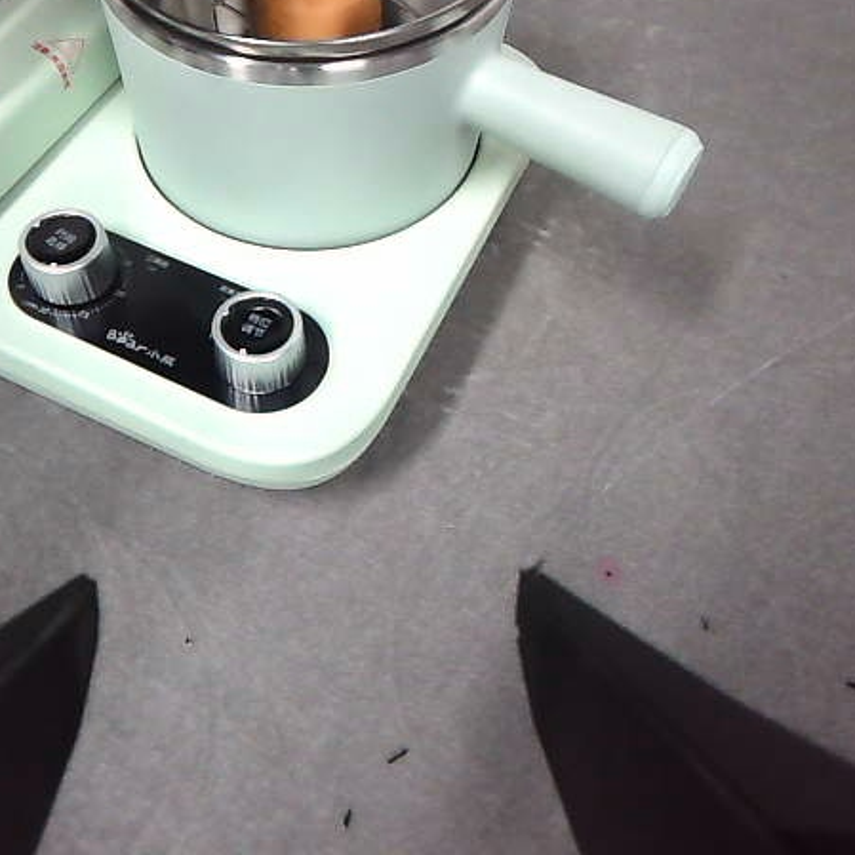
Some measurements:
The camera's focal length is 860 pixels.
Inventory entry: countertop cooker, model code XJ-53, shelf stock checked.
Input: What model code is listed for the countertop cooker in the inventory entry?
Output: The listed model code is XJ-53.
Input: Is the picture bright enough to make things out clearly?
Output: Yes, it's well lit.
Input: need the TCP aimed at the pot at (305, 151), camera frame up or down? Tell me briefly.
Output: It's up.
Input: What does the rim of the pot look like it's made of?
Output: Shiny metal, probably steel.
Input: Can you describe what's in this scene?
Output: A pale green cooking appliance with two silver and black knobs sits on a grey surface, and a matching pot with a long handle rests on it. Something orange-brown is inside the pot. Two dark gripper fingers reach in from the bottom of the view, and a few small dark bits are scattered on the surface.
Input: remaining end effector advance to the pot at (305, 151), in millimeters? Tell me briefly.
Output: That'd be 211 mm.
